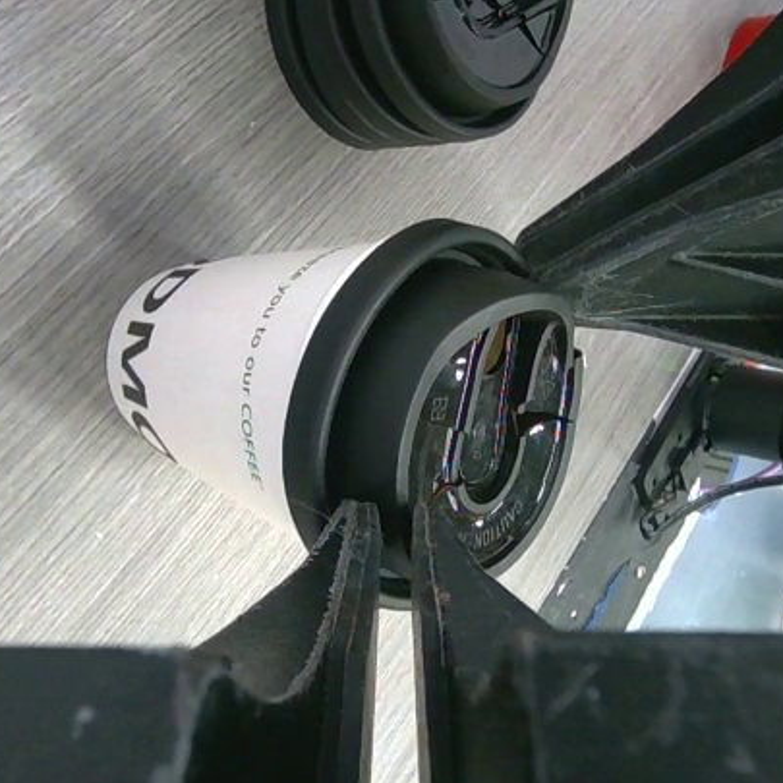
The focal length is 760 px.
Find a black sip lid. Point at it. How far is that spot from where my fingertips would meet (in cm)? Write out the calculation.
Where the fingertips would meet: pixel (390, 513), depth ≈ 14.9 cm
Black sip lid: pixel (403, 47), depth ≈ 22.1 cm
Forward = object depth - fingertip depth = 22.1 - 14.9 = 7.2 cm
Right of the fingertips ≈ 0.2 cm
Down from the fingertips ≈ -12.7 cm
Total distance = √(forward² + right² + down²) = √(7.2² + 0.2² + (-12.7)²) = 14.6 cm
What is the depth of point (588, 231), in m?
0.186
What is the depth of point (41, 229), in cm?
20.8
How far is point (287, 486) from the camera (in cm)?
14.9
